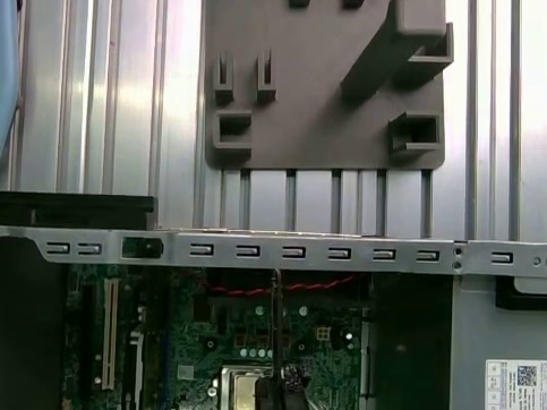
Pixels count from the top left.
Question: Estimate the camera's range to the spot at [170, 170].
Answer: 38.3 cm

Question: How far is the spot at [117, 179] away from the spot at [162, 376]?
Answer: 16.7 cm

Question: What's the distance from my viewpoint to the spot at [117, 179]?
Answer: 37.9 cm

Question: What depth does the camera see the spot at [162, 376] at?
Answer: 33.9 cm

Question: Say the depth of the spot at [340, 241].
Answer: 21.8 cm

